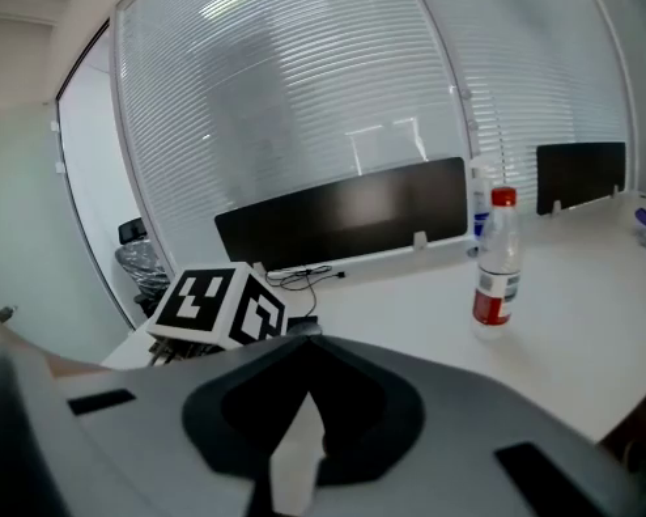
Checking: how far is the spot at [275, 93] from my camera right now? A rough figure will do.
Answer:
Roughly 466 millimeters.
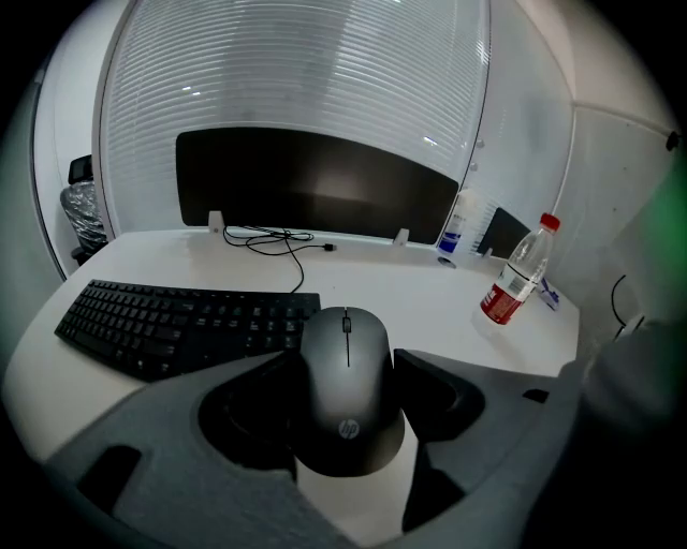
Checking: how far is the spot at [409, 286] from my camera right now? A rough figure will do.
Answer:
Roughly 319 millimeters.
